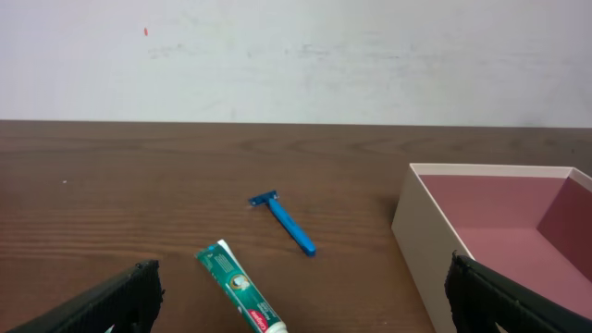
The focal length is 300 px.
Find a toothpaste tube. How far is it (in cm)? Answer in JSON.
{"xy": [216, 258], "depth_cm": 29.8}
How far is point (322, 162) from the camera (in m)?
0.496
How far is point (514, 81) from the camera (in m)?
0.611
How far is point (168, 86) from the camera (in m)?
0.564
